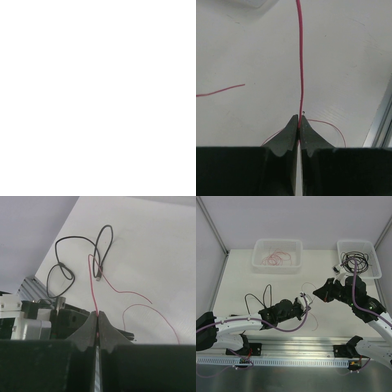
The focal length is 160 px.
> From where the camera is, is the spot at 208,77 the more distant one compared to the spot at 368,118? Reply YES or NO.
YES
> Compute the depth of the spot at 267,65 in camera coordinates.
about 382 millimeters
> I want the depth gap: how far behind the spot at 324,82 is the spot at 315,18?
about 81 millimeters
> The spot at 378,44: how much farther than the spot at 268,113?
about 54 millimeters
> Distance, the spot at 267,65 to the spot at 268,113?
about 119 millimeters
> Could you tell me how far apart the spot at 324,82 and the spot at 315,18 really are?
about 200 millimeters
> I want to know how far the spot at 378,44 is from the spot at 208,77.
about 419 millimeters
